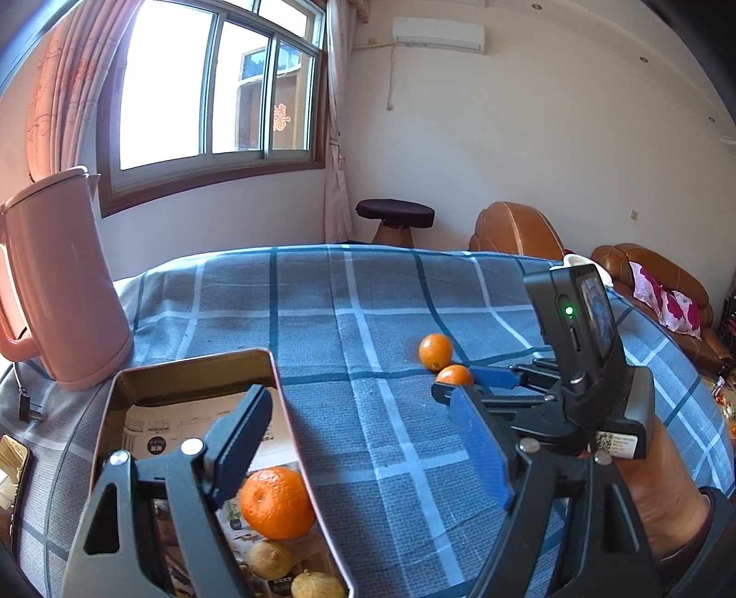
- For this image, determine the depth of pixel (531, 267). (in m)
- 0.453 metres.
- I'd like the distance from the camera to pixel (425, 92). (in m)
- 1.801 metres.
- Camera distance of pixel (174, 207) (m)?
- 0.948 metres.
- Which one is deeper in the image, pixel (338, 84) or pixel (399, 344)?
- Pixel (338, 84).
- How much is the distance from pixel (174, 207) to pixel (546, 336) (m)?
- 1.302 metres.
